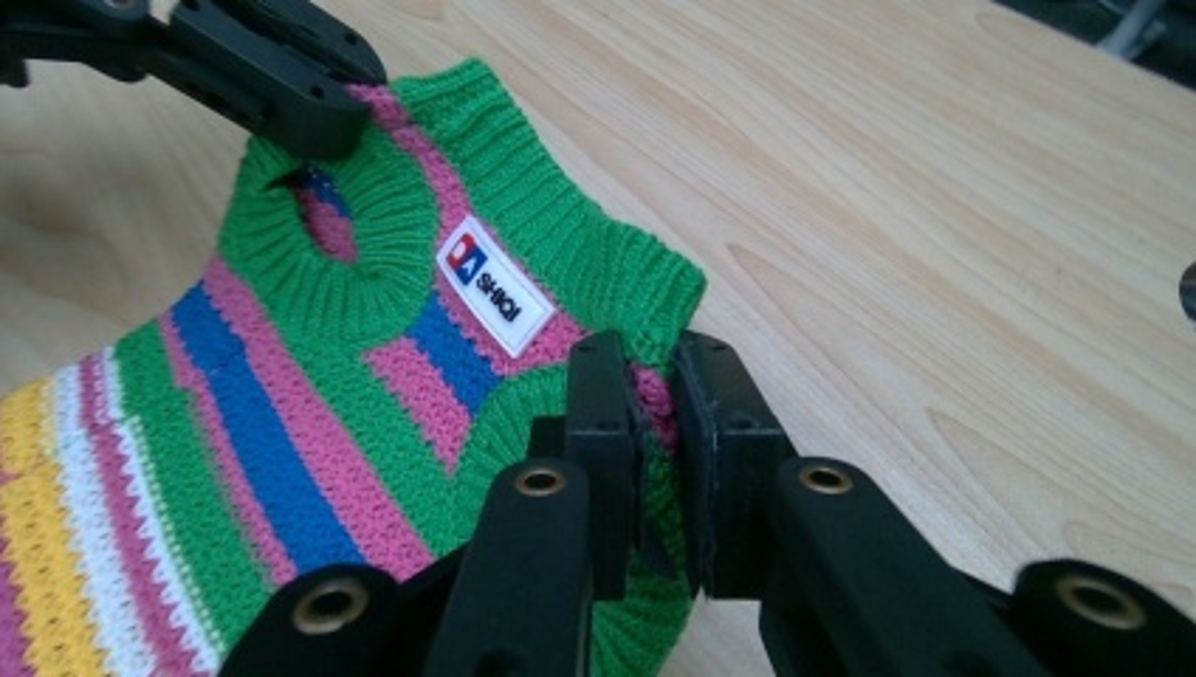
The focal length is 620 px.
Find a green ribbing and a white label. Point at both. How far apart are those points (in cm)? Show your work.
Green ribbing: at (221, 571), depth: about 12.8 cm
White label: at (509, 303), depth: about 14.2 cm
Offset in the image plane: about 8.2 cm
Depth offset = 14.2 - 12.8 = 1.4 cm
Total distance = sqrt(offset in the image plane^2 + depth offset^2) = sqrt(8.2^2 + 1.4^2) = 8.3 cm
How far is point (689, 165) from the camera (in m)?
0.219
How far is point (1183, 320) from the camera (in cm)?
18.2
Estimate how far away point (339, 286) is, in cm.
16.9
